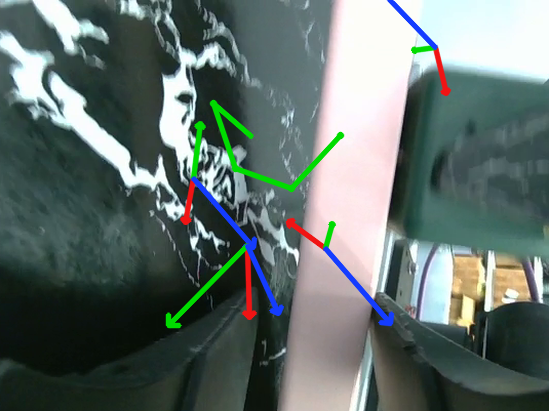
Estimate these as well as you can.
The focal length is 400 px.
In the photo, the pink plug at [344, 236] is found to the right of the gripper.
